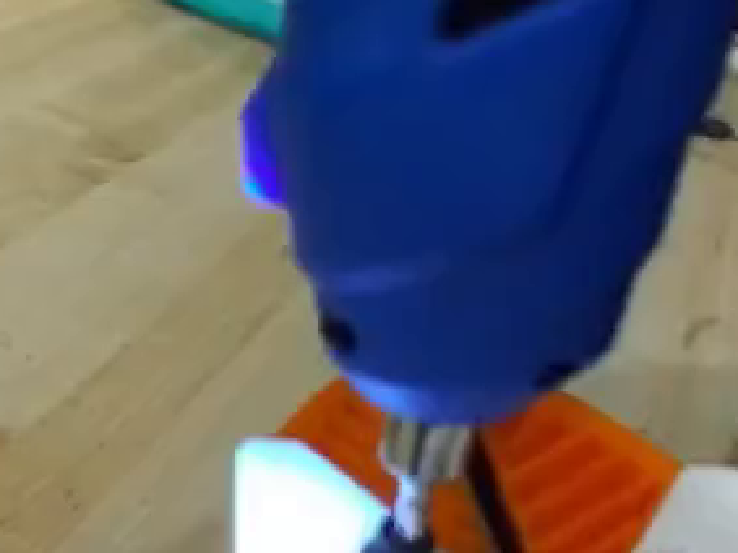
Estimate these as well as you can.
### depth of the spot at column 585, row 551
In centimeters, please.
11.1 centimeters

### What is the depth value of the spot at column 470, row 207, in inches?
3.3 inches

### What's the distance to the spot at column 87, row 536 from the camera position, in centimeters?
32.8 centimeters

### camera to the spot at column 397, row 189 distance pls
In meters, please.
0.084 meters

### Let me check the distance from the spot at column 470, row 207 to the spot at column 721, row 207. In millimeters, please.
649 millimeters

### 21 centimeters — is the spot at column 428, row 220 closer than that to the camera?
Yes

